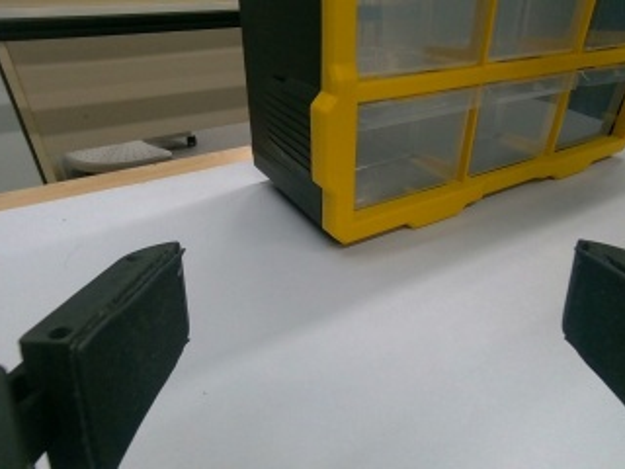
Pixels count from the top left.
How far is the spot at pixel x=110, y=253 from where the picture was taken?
13 inches
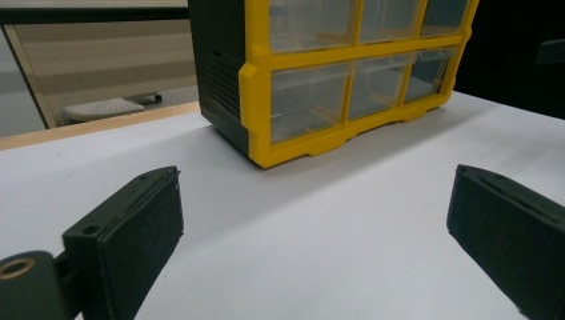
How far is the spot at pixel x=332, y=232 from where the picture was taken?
10 inches
